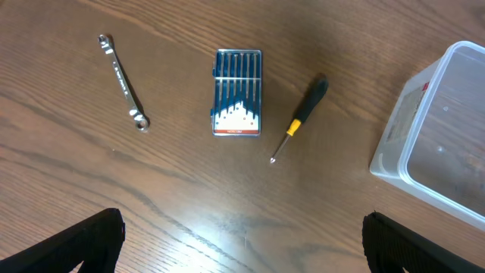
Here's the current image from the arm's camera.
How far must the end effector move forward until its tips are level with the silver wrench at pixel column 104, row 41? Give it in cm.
About 34.0 cm, forward only.
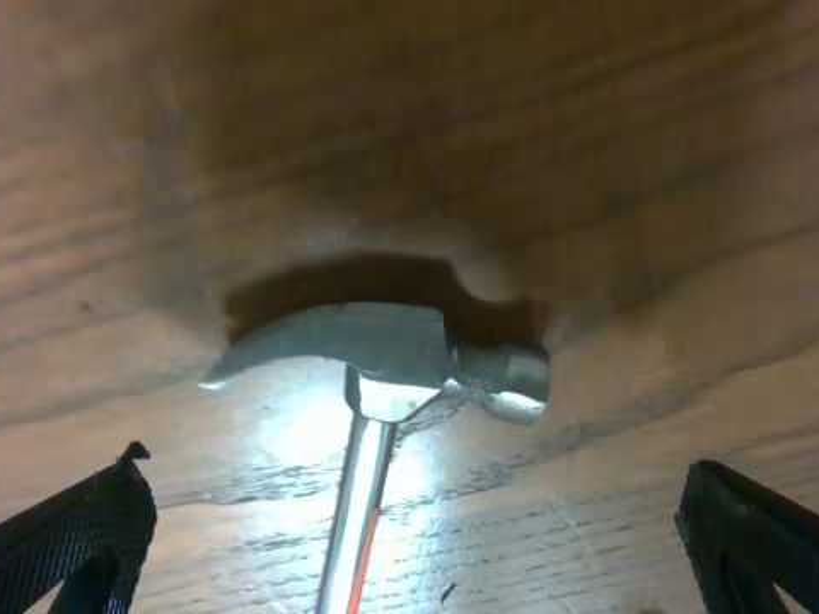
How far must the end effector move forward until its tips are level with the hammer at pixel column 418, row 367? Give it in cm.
About 2.1 cm, forward only.
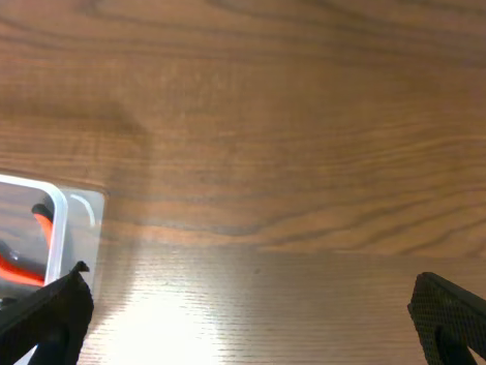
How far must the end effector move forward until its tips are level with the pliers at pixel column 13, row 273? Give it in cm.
About 19.0 cm, forward only.
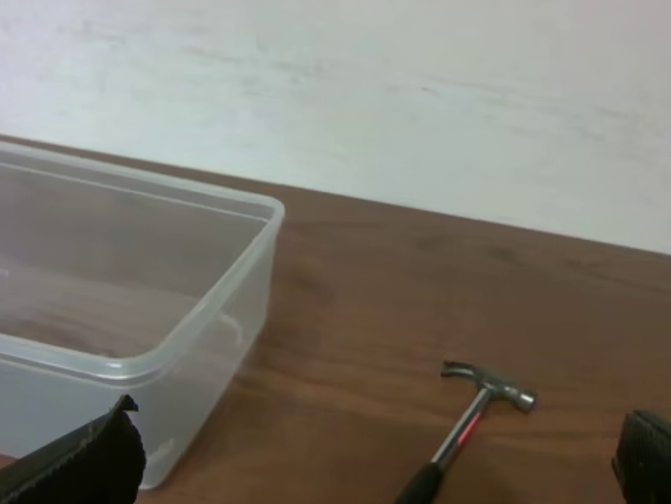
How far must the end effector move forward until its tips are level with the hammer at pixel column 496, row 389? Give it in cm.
About 21.4 cm, forward only.
